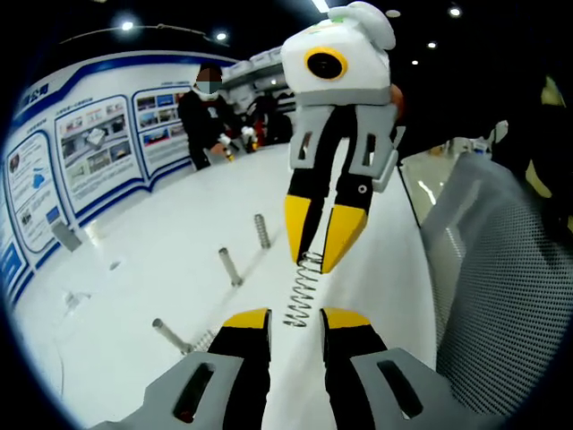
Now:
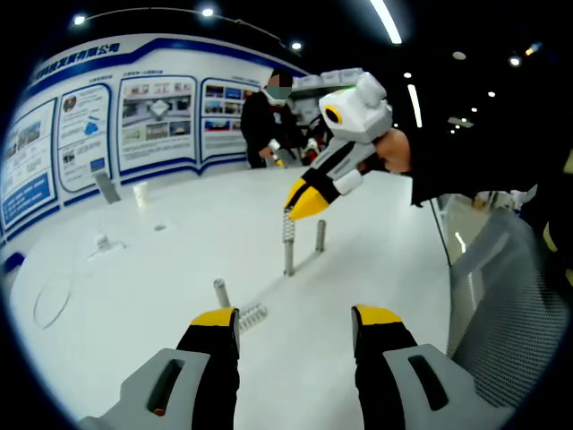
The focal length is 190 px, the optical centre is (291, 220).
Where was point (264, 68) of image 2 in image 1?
[191, 66]
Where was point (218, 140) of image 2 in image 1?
[160, 151]
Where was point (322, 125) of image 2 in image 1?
[262, 108]
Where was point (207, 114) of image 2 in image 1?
[143, 128]
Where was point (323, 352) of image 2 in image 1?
[289, 368]
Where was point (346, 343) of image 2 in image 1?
[313, 352]
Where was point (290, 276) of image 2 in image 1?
[239, 285]
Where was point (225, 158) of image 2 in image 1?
[170, 167]
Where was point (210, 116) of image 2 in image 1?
[147, 129]
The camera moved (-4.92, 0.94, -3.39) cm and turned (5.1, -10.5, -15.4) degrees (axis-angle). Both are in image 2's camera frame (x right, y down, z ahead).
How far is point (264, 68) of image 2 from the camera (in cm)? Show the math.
In image 1: (191, 66)
Lens distortion: too large to triangulate
Estimated depth ≈ 220.3 cm
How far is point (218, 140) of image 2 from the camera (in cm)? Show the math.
In image 1: (160, 151)
Lens distortion: too large to triangulate
Estimated depth ≈ 217.2 cm
